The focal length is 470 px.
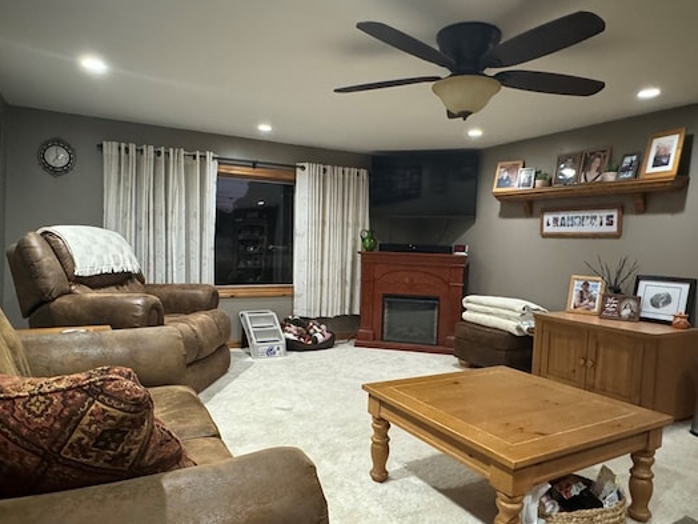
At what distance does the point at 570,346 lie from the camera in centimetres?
342

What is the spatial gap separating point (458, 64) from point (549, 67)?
31.1 inches

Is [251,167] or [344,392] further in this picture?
[251,167]

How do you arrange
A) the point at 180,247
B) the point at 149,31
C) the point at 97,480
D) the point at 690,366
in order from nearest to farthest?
the point at 97,480
the point at 149,31
the point at 690,366
the point at 180,247

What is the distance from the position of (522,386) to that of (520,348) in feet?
5.83

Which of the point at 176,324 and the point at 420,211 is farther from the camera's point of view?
the point at 420,211

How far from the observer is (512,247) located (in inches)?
185

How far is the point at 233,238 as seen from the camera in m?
5.00

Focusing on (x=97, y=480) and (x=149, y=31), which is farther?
(x=149, y=31)

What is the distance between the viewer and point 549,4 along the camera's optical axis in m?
2.01

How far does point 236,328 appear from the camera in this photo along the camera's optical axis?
489 cm

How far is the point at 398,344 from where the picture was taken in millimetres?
4984

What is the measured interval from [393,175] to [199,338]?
293 centimetres

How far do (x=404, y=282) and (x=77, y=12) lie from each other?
3.60 m

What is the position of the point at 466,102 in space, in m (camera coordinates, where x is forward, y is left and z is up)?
(2.22, -0.56, 0.76)

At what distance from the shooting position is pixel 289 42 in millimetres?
2475

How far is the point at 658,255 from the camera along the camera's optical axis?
3.43 m

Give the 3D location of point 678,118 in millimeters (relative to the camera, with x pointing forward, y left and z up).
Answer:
(3292, -2366, 1031)

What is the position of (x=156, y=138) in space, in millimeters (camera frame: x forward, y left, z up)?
(4478, 1788, 1152)

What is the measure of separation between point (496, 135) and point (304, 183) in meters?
2.02

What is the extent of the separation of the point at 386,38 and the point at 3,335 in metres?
1.75

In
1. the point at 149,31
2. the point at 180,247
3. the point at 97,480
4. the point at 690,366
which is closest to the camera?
the point at 97,480

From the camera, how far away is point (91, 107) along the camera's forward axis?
12.8 ft
